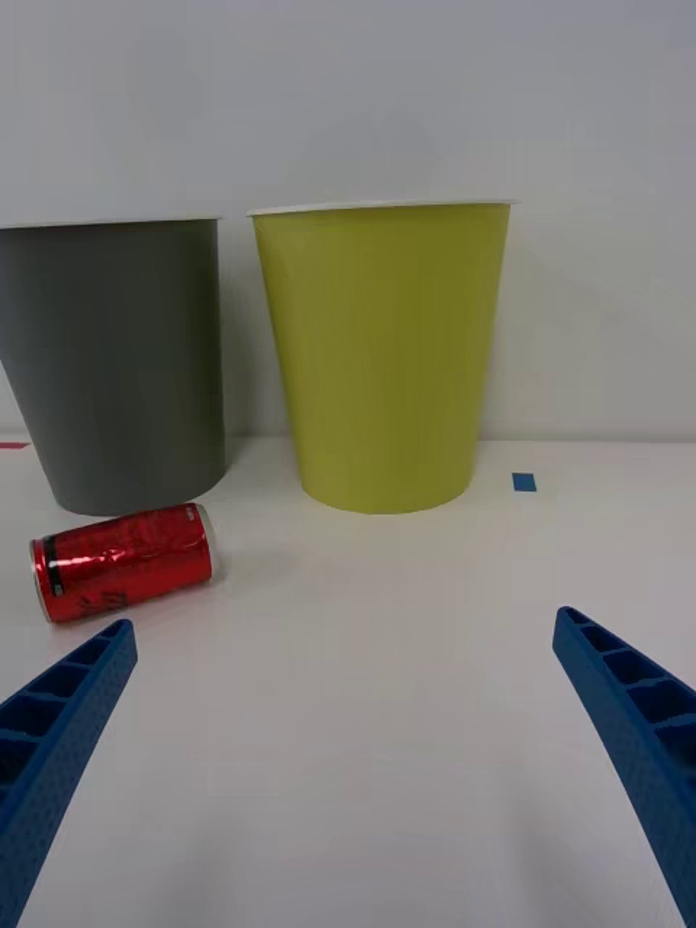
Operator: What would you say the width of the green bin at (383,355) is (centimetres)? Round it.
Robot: about 16 cm
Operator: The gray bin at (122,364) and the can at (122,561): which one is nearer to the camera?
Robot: the can
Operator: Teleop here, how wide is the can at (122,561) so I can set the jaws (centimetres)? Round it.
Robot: about 5 cm
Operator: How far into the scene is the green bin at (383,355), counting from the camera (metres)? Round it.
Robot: about 0.40 m
